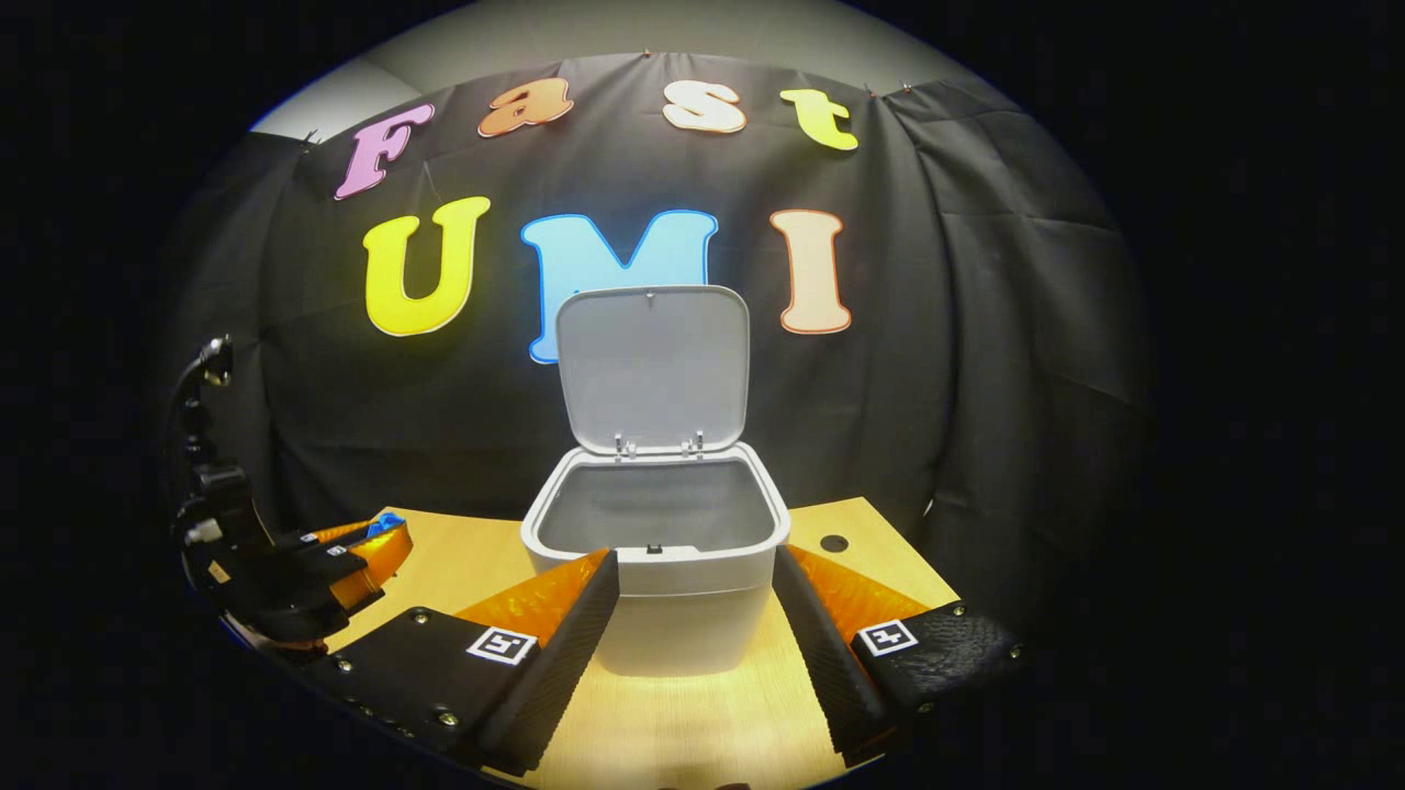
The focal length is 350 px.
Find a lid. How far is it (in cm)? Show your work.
Location: (651, 341)
Edge pixels: (559, 371), (748, 368)
Size in the image = sqrt((748 - 559)^2 + (371 - 368)^2) = 189 px
Physical size ≈ 20.2 cm
Depth = focal length * physical size / size in the image = 350 * 20.2 / 189 = 37.4 cm
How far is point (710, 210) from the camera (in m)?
0.58
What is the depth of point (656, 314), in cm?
33.6
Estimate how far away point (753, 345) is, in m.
0.66
